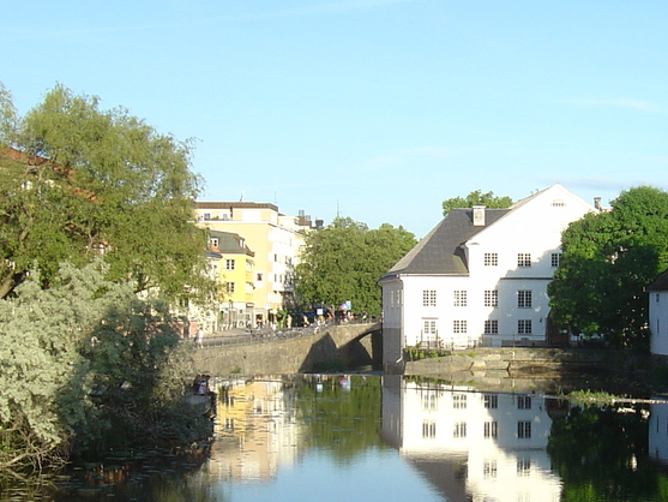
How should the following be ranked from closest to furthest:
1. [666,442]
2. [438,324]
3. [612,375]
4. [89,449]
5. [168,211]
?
1. [89,449]
2. [666,442]
3. [168,211]
4. [612,375]
5. [438,324]

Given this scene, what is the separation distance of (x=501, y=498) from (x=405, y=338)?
5273 centimetres

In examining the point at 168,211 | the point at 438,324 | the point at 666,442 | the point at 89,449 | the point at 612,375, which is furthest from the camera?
the point at 438,324

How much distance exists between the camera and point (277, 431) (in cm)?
3567

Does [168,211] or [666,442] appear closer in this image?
[666,442]

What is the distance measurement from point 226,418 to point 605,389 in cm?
2141

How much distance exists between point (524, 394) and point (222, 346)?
15514mm

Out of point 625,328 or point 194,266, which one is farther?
point 625,328

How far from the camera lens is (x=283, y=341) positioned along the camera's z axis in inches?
2762

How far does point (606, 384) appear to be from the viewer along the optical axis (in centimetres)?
5800

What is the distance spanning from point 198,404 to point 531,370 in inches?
1422

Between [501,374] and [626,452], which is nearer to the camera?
[626,452]

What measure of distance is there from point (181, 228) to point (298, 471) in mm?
18081

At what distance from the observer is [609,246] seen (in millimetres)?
66953

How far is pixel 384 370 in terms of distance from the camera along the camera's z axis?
7505cm

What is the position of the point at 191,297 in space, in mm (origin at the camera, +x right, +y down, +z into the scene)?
(-4762, 1582, 43839)

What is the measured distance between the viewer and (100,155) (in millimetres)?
41168

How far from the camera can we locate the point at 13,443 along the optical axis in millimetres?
24987

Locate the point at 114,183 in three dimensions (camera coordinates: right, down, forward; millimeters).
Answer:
(-6901, -2120, 41783)

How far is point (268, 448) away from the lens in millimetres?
31194

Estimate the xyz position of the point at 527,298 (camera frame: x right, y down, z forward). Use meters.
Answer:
(11.69, 2.87, 76.61)

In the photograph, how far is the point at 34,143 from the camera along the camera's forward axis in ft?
134

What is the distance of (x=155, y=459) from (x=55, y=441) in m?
3.78
